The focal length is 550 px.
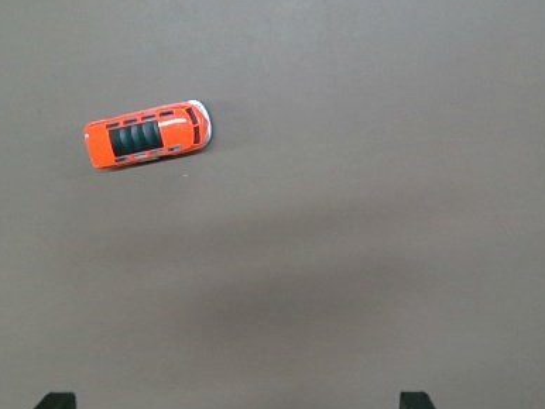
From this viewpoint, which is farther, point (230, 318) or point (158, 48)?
point (230, 318)

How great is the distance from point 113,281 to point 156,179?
0.422 ft

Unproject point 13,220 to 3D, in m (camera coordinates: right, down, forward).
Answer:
(-0.291, 0.018, 0.612)

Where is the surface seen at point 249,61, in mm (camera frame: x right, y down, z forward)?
(-25, -151, 572)

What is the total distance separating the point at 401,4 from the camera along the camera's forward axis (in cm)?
55.7

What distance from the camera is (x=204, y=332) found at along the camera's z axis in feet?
2.079

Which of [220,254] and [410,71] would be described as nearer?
[410,71]

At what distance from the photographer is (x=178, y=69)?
57.6 centimetres

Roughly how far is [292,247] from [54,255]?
270mm

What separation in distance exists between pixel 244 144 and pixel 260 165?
28 mm

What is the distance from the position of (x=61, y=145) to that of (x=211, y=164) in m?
0.165

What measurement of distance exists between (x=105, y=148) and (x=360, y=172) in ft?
0.880

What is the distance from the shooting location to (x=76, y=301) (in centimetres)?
62.9

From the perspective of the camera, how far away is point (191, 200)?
0.604m

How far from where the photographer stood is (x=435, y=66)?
22.41 inches

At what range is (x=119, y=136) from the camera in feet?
1.790

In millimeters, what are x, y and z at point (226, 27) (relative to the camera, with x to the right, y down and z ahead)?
(-48, -184, 566)

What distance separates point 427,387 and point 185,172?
37.4 cm

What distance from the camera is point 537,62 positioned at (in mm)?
566

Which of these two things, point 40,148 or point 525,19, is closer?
point 525,19

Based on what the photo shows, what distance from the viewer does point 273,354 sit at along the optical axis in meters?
0.638
